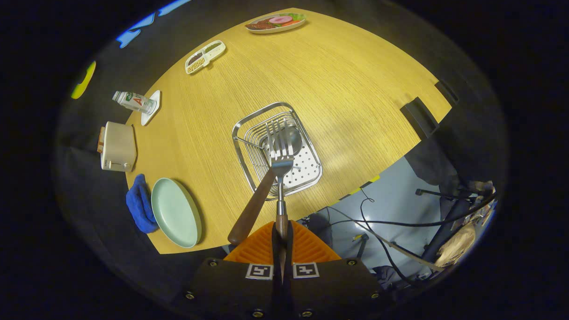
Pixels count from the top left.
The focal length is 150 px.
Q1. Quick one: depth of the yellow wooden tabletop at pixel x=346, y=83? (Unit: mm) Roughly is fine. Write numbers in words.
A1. two hundred forty-one millimetres

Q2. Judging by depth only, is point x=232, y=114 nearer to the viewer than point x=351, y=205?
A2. yes

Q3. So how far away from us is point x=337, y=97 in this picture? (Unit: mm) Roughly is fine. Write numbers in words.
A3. two hundred forty-three millimetres

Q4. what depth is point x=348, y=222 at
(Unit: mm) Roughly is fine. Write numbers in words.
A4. eight hundred eighty millimetres

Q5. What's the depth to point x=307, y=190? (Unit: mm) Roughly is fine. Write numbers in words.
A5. two hundred thirty-eight millimetres

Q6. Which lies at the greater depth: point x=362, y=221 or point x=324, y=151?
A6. point x=362, y=221

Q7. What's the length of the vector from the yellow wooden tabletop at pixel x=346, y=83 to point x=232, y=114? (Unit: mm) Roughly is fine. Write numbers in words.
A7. two hundred thirty-five millimetres

